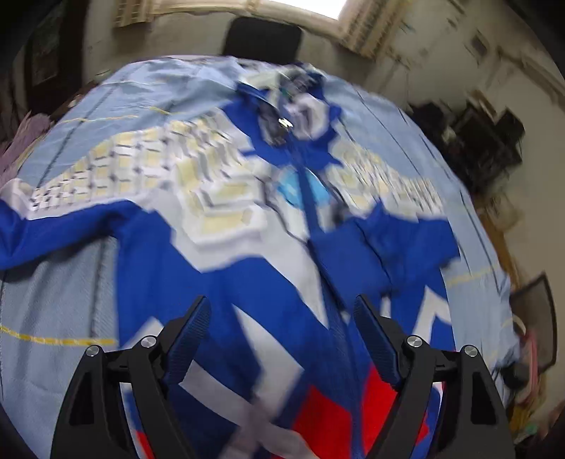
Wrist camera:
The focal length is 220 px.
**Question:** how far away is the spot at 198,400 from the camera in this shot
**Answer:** The camera is 10.3 cm from the spot at 198,400.

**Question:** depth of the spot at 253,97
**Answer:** It's roughly 27.5 cm from the lens.

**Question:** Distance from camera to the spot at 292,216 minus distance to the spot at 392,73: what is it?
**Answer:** Something like -79.0 cm.

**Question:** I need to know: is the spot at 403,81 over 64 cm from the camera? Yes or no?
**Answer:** Yes

